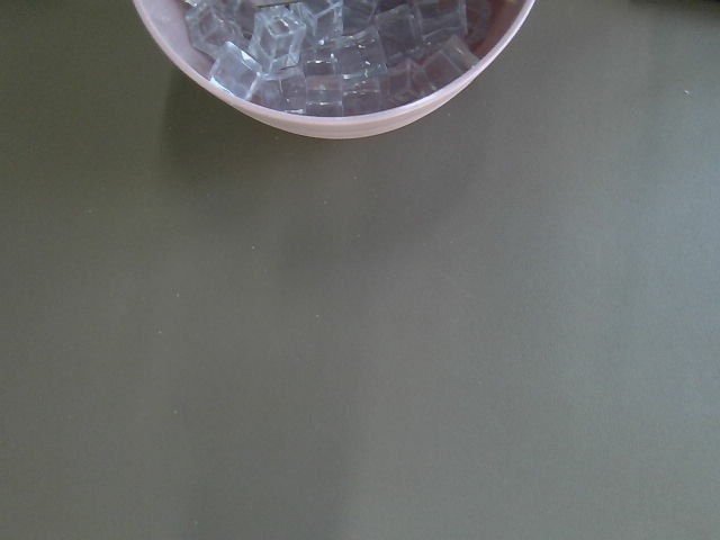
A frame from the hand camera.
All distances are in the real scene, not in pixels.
est. distance the spot at pixel (208, 143) to the spot at pixel (194, 194) ... 3 centimeters.
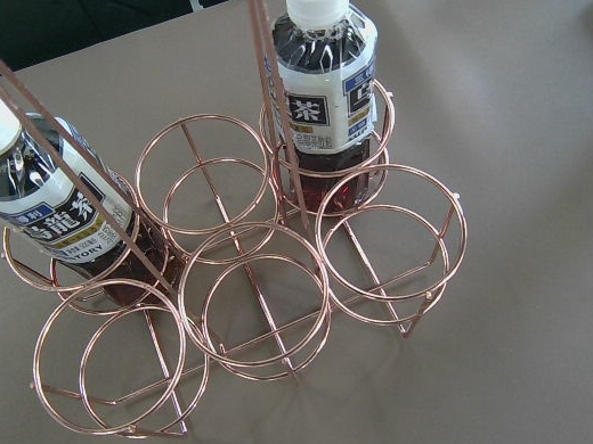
est. distance the spot at pixel (210, 215) to the spot at pixel (494, 396) ... 26 centimeters.
